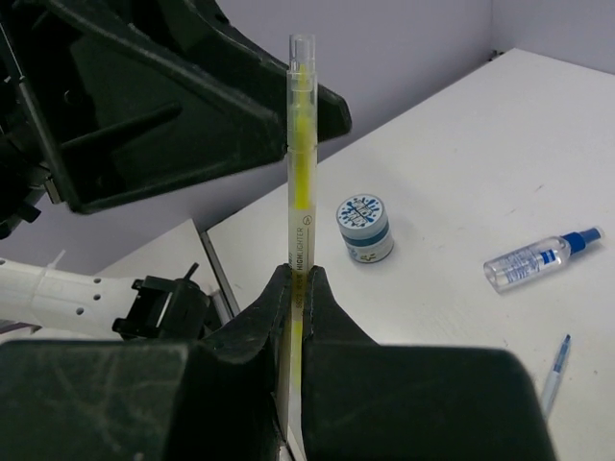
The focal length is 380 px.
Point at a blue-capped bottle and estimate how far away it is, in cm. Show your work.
Pixel: (548, 254)
Edges: (539, 241), (551, 272)
Apparent span = sqrt((551 - 539)^2 + (272 - 241)^2) = 33 px
Real span ≈ 3.7 cm
Depth = focal length * real span / apparent span = 380 * 3.7 / 33 = 42.6 cm
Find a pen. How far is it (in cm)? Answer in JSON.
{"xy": [552, 384], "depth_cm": 35.1}
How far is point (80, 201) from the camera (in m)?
0.13
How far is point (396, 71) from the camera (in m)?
0.72
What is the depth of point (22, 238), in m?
0.59
